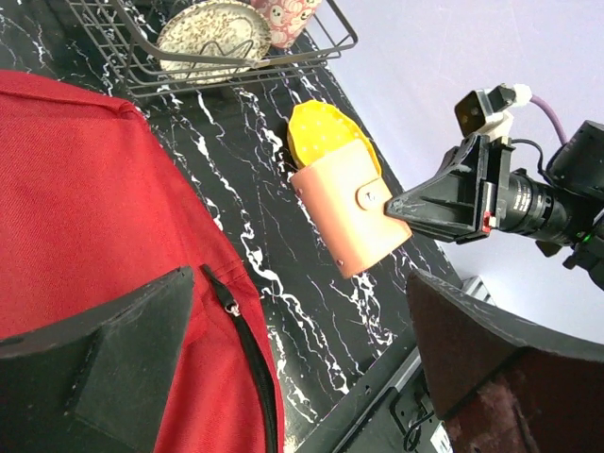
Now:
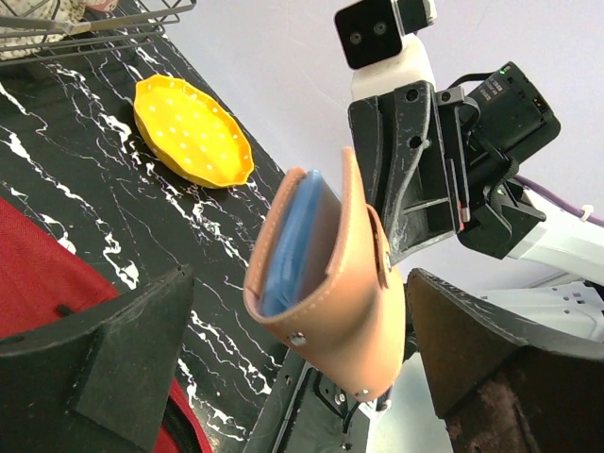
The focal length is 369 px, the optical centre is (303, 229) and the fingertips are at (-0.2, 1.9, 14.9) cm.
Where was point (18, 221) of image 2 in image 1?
[192, 199]
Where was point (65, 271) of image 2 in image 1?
[213, 242]
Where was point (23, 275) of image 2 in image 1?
[187, 237]
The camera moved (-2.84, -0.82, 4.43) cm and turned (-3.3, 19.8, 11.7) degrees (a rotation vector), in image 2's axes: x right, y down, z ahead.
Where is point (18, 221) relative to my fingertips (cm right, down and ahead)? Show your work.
Match in image 1: (192, 199)
Lens distortion: small
Corrected for the turn = (192, 199) rotated by (3.3, -19.8, -11.7) degrees = (22, 212)
Disparity in y = 212 - 221 = -9 px, too small to triangulate
Depth: about 25.7 cm
Right of the camera: about -20.1 cm
Down from the camera: about -0.6 cm
From the fingertips = (right, down, depth) - fingertips = (-20.1, -0.6, 25.7) - (-0.2, 1.9, 14.9) = (-19.9, -2.5, 10.8) cm
Would closing now pinch that exact spot? no
